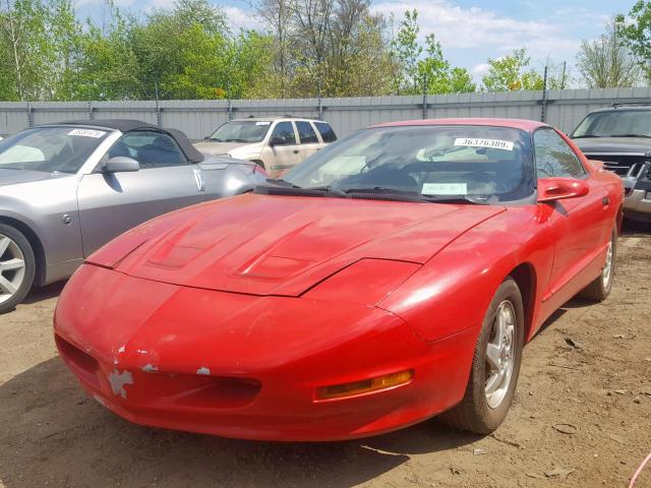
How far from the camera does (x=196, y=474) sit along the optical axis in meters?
2.29

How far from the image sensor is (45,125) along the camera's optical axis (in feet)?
19.3

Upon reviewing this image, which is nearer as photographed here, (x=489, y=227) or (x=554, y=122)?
(x=489, y=227)

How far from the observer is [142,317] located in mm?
2197

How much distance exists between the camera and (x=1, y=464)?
2369 millimetres

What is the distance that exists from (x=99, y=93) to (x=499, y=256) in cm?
3766

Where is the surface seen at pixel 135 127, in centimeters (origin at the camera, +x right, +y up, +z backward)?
(-179, 110, -568)

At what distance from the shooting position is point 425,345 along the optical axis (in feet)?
6.86

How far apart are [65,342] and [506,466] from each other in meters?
1.85

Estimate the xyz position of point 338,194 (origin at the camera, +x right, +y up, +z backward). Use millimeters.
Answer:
(68, 265, -3242)

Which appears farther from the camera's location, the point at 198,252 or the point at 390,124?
the point at 390,124

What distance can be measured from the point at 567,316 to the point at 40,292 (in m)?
4.19

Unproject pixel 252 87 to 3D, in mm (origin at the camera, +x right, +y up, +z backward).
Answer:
(-4372, 9386, -36250)

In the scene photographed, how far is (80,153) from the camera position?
17.1 ft

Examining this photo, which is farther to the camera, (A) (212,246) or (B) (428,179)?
(B) (428,179)

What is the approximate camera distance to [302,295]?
2158 mm

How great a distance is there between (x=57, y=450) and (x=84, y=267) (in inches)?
31.8

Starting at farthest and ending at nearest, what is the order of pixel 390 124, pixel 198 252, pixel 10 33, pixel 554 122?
pixel 10 33
pixel 554 122
pixel 390 124
pixel 198 252

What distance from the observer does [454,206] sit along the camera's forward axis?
9.71 feet

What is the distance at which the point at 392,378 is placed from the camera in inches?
81.0

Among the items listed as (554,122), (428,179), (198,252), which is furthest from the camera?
(554,122)

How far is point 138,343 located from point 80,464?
2.21 ft

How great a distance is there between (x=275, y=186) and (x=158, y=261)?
1.12m
